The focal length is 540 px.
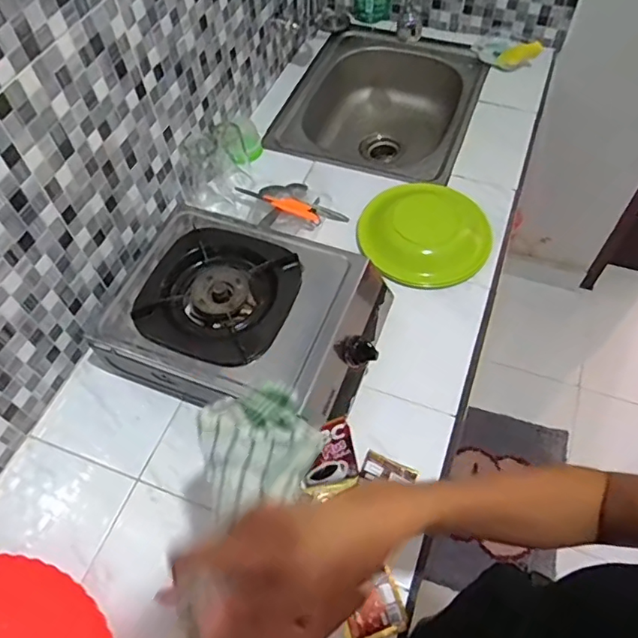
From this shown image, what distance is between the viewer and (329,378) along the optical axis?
2.699ft

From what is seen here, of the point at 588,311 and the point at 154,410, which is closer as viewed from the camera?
the point at 154,410

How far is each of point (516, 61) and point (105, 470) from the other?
1169 mm

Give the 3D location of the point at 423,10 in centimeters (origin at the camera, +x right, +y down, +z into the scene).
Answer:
(24.7, -72.7, 126.6)

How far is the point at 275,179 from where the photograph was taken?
106.7 cm

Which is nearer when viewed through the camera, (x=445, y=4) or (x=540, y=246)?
(x=445, y=4)

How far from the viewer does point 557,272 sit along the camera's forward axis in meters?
1.767

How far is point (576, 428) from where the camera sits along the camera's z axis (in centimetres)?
156.8

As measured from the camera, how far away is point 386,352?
2.741ft

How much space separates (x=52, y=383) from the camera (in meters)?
0.818

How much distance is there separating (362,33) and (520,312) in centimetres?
104.3

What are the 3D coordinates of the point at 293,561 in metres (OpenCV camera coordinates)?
(-0.014, 0.134, 0.296)

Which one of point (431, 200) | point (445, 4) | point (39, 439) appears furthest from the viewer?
point (445, 4)

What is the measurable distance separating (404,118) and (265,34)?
15.41 inches

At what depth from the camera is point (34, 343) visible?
753 mm

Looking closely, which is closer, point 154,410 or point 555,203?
point 154,410

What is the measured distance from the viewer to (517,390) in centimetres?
160.4

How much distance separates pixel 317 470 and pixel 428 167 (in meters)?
0.687

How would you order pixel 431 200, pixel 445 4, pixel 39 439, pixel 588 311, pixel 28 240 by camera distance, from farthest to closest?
pixel 588 311 > pixel 445 4 > pixel 431 200 > pixel 39 439 > pixel 28 240

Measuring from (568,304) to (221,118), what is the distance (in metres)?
1.355

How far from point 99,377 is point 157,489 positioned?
0.705 ft

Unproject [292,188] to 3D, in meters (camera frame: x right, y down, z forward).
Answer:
(-0.049, -0.242, 0.992)

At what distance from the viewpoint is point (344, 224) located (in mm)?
979
